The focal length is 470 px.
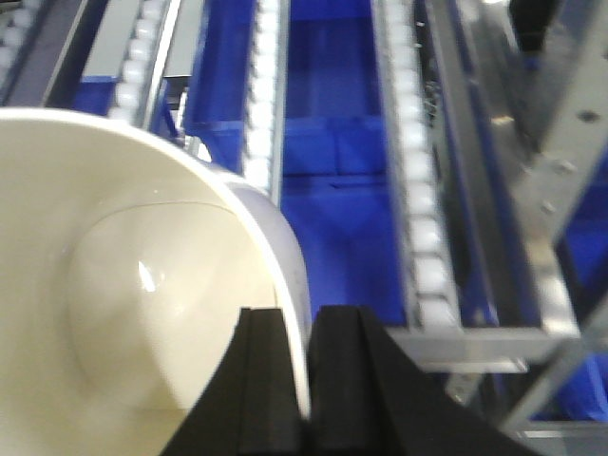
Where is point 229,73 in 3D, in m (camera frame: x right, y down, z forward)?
(-0.152, -0.281, 0.958)

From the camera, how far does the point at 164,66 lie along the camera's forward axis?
569 millimetres

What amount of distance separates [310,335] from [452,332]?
11.92 inches

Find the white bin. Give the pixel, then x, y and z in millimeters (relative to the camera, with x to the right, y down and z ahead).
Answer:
(123, 286), at (-69, 28, 180)

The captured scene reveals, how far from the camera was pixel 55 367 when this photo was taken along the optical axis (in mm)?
168

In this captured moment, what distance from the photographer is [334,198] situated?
84.0 centimetres

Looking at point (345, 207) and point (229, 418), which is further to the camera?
point (345, 207)

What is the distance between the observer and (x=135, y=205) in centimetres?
17.4

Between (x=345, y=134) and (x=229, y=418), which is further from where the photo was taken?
(x=345, y=134)

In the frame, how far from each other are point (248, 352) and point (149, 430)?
100 millimetres

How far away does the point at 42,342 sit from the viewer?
0.17 metres

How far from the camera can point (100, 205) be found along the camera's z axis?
0.17 meters

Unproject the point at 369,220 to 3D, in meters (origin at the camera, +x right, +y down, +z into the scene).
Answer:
(0.121, 0.016, 0.880)

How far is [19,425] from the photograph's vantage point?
0.489ft

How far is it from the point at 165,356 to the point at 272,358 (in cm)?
10.5

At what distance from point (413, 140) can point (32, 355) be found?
0.36 meters

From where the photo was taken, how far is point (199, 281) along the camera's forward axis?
0.589ft

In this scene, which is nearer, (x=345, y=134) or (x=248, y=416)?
(x=248, y=416)
